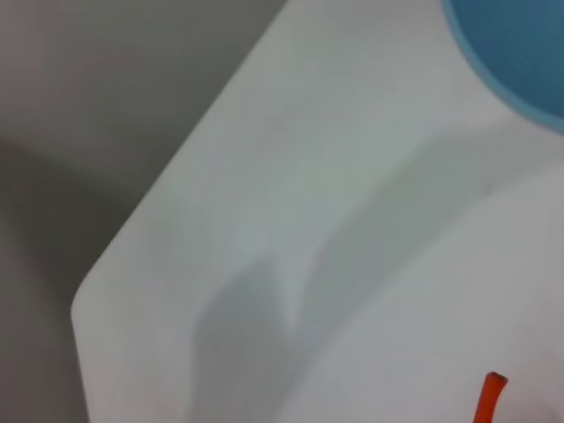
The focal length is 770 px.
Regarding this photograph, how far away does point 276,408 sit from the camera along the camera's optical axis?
1.393 ft

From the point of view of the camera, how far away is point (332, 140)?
506mm

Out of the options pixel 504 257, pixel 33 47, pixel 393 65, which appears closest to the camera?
pixel 504 257

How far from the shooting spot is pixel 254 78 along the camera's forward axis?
0.645 m

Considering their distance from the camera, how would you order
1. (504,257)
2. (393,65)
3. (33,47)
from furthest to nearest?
(33,47)
(393,65)
(504,257)

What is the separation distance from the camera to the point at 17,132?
1493 millimetres

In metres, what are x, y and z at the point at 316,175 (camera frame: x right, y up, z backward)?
(0.023, 0.023, -0.498)

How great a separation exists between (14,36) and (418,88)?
1.093m

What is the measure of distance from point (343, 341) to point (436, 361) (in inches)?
2.60

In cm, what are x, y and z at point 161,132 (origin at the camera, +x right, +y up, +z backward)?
(-24.2, 16.0, -156.0)

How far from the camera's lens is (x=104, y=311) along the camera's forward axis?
0.640 meters

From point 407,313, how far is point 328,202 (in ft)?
0.372

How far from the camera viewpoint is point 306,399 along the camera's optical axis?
1.342ft

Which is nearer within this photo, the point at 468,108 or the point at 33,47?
the point at 468,108

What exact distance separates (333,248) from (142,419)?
0.182m

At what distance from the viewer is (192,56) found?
1468 millimetres

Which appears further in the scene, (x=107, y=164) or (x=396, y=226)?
(x=107, y=164)

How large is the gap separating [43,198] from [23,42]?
344 millimetres

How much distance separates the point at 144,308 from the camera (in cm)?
59.4

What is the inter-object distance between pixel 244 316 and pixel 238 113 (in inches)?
8.23

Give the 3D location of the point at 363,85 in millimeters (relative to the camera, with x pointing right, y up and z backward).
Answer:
(55, 84, -508)

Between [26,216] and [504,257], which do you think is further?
[26,216]

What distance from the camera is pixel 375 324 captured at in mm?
394
